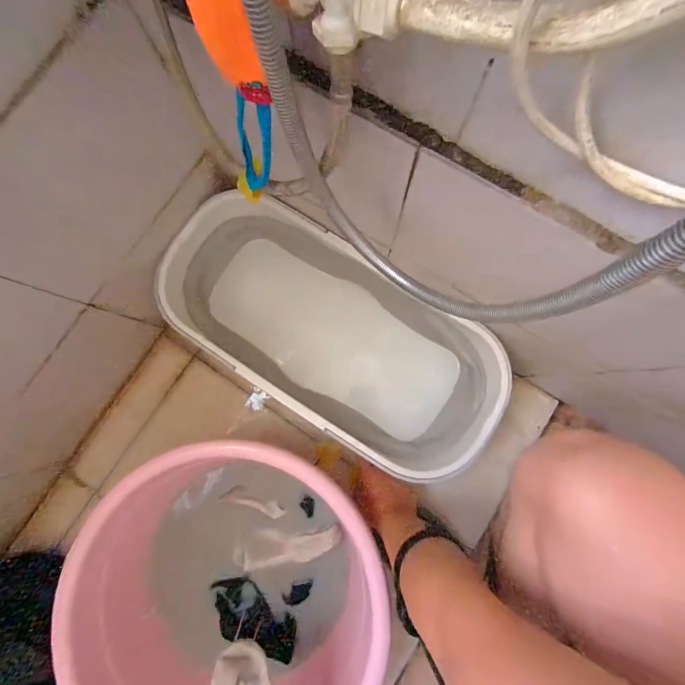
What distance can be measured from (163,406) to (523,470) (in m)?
0.597

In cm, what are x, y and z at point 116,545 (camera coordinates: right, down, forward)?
(-30.9, 27.6, 47.4)

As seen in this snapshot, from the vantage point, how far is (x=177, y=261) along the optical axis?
541mm

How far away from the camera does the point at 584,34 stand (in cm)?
13.0

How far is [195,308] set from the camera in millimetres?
598

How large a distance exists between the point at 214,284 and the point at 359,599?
1.767 ft

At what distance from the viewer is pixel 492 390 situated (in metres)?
0.523

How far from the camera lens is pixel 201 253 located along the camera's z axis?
567 mm

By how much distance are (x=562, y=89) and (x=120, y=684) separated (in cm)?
76.1

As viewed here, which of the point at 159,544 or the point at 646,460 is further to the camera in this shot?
the point at 159,544

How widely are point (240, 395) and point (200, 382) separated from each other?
0.080 metres

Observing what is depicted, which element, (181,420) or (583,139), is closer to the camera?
(583,139)

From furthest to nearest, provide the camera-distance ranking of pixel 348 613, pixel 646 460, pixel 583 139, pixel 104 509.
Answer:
pixel 348 613 → pixel 104 509 → pixel 646 460 → pixel 583 139

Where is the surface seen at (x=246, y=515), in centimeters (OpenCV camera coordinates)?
(-15.8, 28.4, 57.0)

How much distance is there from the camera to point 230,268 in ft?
2.029

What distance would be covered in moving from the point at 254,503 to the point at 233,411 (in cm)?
17.4

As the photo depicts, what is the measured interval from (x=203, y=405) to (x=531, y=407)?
62.1 cm

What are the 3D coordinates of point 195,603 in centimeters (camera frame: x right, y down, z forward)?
(-22.7, 40.2, 53.8)

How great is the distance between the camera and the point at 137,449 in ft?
2.061

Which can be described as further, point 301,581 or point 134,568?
point 301,581

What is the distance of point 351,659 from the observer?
46.4 cm

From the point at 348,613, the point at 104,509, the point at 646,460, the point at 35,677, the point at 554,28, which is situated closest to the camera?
the point at 554,28

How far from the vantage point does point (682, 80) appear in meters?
0.162
